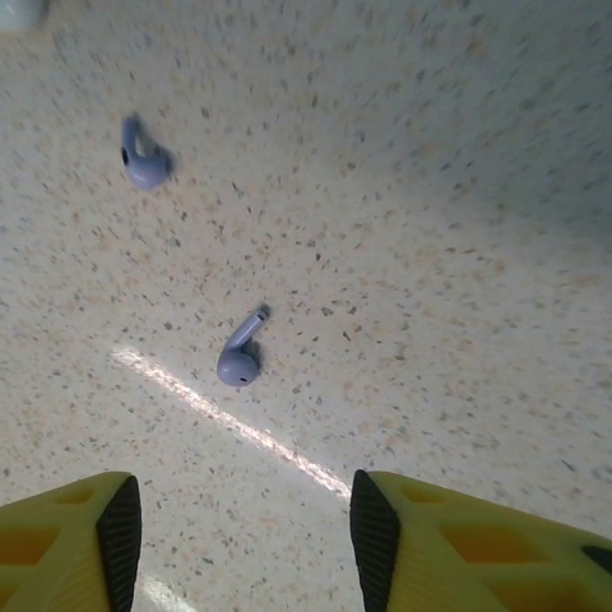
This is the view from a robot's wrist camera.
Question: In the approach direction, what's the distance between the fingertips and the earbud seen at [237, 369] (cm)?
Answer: 10.4

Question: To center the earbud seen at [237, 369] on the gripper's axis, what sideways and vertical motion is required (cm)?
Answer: 0.2 left, 3.9 down

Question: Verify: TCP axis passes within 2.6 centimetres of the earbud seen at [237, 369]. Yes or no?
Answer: No

